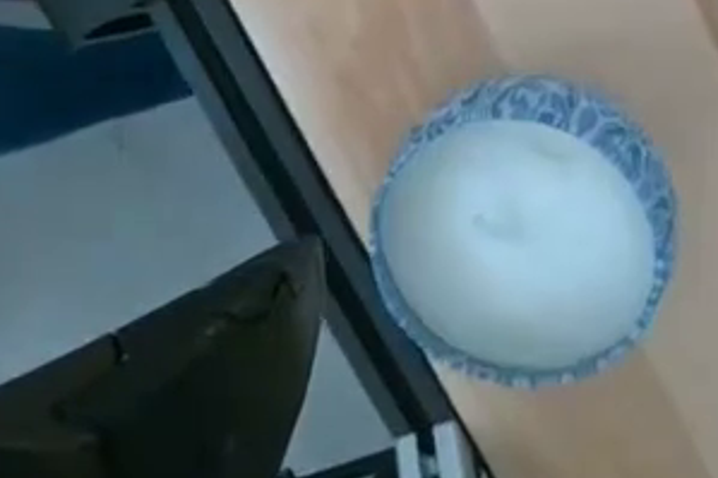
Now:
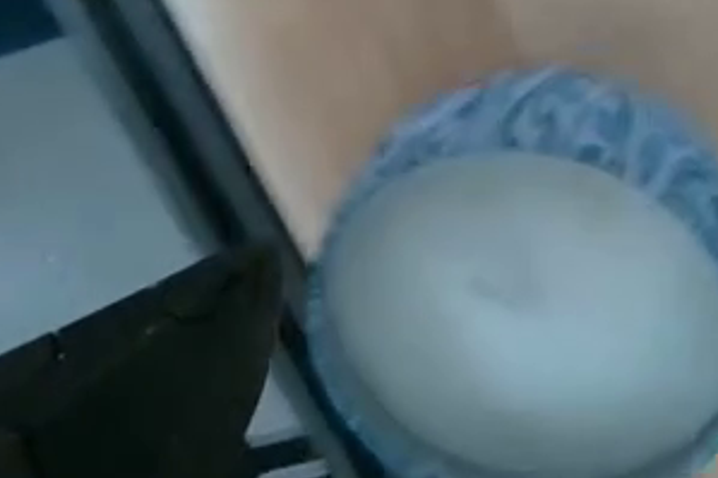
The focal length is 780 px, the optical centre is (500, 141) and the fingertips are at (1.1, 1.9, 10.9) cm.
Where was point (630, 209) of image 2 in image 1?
[573, 152]
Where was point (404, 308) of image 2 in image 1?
[432, 240]
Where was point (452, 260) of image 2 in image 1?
[462, 201]
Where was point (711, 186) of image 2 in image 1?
[629, 138]
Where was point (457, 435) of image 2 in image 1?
[475, 338]
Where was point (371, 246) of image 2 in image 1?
[408, 196]
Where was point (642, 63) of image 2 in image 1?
[588, 72]
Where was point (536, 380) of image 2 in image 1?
[524, 286]
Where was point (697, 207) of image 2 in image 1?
[618, 150]
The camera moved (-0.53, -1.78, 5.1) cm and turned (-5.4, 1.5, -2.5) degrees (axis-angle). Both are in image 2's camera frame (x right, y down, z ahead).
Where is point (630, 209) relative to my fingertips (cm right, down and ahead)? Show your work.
In image 1: (573, 152)
Lens distortion: small
Without the rotation = (573, 152) rotated by (5.4, -1.5, 2.5) degrees = (554, 81)
Disparity in y = 81 − 209 = -128 px
Pixels from centre = 81 − 141 = -60 px
Depth = (focal length × move down − pixels from centre × move ahead) / disparity = (780 × (-1.78) − (-60) × 5.1) / (-128) = (-1388.4 − (-306)) / (-128) = -1082.4 / (-128) = 8.5 cm
Right of the camera = (x − centre x) × depth / focal length = (630 − 500) × 8.5 / 780 = 1.4 cm
Down from the camera = (y − centre y) × depth / focal length = (209 − 141) × 8.5 / 780 = 0.7 cm
From the fingertips = (right, down, depth) − fingertips = (1.4, 0.7, 8.5) − (1.1, 1.9, 10.9) = (0.3, -1.2, -2.4) cm
Between the fingers? no
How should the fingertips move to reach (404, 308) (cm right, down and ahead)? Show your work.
In image 1: (432, 240)
Lens distortion: small
Without the rotation = (432, 240) rotated by (5.4, -1.5, 2.5) degrees = (409, 163)
Disparity in y = 163 − 308 = -145 px
Pixels from centre = 163 − 141 = 22 px
Depth = (focal length × move down − pixels from centre × move ahead) / disparity = (780 × (-1.78) − 22 × 5.1) / (-145) = (-1388.4 − 112.2) / (-145) = -1500.6 / (-145) = 10.3 cm
Right of the camera = (x − centre x) × depth / focal length = (404 − 500) × 10.3 / 780 = -1.3 cm
Down from the camera = (y − centre y) × depth / focal length = (308 − 141) × 10.3 / 780 = 2.2 cm
From the fingertips = (right, down, depth) − fingertips = (-1.3, 2.2, 10.3) − (1.1, 1.9, 10.9) = (-2.4, 0.3, -0.6) cm
Between the fingers? maybe
